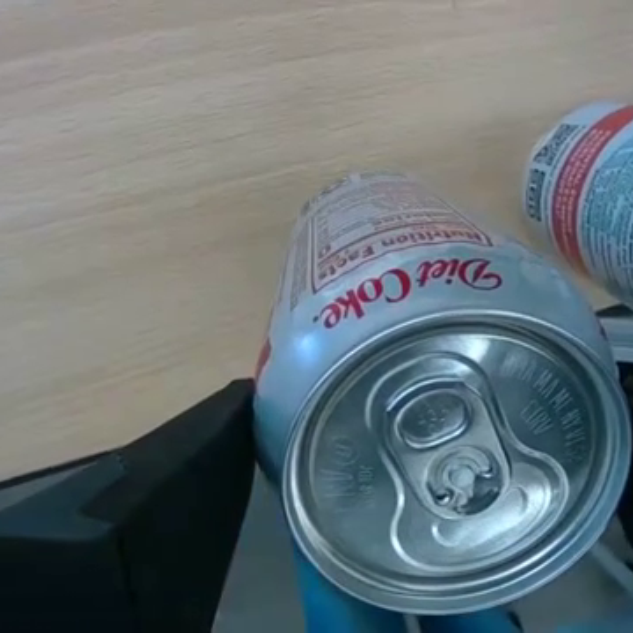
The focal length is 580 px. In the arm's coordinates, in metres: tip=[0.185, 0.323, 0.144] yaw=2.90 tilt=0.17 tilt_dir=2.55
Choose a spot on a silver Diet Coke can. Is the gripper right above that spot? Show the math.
Silver Diet Coke can: pixel (445, 428)
Going straight down, the gripper lands at: (437, 413)
Error right in the picture ≈ -0.004 m
Error up in the picture ≈ 0.011 m (measured parallel to the ground, though from here the point appears below the landing spot)
Picture right, in the arm's axes = (cos(yaw), sin(yaw)) = (cos(2.90), sin(2.90)) = (-0.971, 0.239)
Picture up, in the arm's axes = (-sin(yaw), cos(yaw)) = (-0.239, -0.971)
Move = error right · picture right + error up · picture up = -0.004 · (-0.971, 0.239) + 0.011 · (-0.239, -0.971) = (0.001, -0.012) m
Goal = tip + move = (0.185, 0.323) + (0.001, -0.012) = (0.186, 0.311) m
Length of the move = √(0.001² + (-0.012)²) = 0.012 m
Lined up (within 0.02 m)? 0.012 < 0.02, so yes
